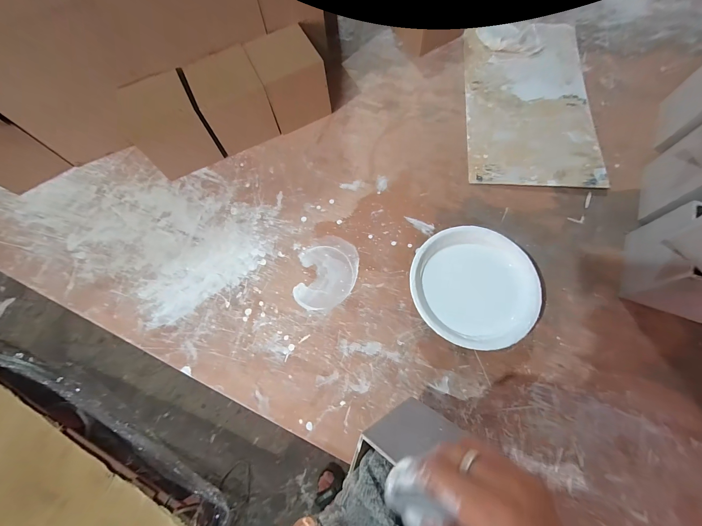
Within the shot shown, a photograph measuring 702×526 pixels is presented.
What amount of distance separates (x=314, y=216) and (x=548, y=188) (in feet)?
1.338

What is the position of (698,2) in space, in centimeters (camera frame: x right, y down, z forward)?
(74.3, -55.7, 63.3)

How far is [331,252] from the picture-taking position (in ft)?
1.615

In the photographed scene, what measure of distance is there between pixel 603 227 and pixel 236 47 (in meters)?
0.698

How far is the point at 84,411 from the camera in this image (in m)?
1.046

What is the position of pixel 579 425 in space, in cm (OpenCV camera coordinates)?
(30.2, 21.5, 39.1)

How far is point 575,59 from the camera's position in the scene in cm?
60.6

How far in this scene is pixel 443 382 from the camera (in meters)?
0.419

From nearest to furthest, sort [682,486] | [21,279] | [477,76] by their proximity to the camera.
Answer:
[682,486], [21,279], [477,76]

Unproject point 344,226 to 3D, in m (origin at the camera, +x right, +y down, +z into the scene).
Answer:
(-0.011, -0.062, 0.510)

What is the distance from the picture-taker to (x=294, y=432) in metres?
0.410

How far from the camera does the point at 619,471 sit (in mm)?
375

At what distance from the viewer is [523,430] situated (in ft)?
1.299

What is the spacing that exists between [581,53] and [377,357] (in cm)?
74.7

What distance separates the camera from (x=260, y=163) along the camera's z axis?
1.847 ft

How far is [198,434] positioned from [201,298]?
0.866m

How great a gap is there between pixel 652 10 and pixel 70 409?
2.015 metres

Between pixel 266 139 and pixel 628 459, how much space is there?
2.426 ft

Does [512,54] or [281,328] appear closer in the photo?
[281,328]

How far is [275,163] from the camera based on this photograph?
1.829ft

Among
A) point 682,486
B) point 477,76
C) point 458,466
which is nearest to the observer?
point 458,466

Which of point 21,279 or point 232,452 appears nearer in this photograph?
point 21,279
